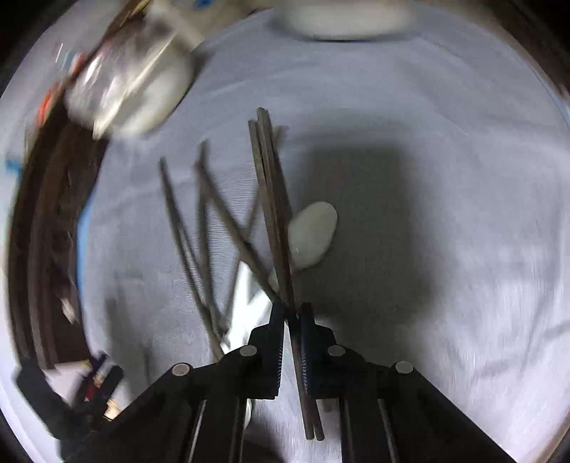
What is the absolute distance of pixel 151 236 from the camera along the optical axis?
19.3 centimetres

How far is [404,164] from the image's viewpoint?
114mm

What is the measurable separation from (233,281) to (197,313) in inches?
1.80

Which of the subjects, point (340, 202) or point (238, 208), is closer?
point (340, 202)

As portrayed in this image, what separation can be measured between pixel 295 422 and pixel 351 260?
0.12m

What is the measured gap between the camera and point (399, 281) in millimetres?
109

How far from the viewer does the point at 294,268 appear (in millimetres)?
132

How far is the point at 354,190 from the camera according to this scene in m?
0.12

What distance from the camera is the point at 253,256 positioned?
0.14 m

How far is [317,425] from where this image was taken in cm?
11.2

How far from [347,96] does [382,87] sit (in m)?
0.03

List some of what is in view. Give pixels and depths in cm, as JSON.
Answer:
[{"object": "white spoon", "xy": [314, 235], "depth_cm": 12.5}]

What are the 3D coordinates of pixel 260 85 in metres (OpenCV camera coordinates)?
(-0.027, -0.161, 0.167)

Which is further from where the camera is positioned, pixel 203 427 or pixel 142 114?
pixel 142 114

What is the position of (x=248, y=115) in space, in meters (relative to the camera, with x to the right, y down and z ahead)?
(-0.035, -0.120, 0.164)

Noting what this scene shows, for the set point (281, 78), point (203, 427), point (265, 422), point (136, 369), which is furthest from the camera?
point (136, 369)

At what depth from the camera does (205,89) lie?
0.20 m

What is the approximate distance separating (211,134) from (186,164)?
38 mm
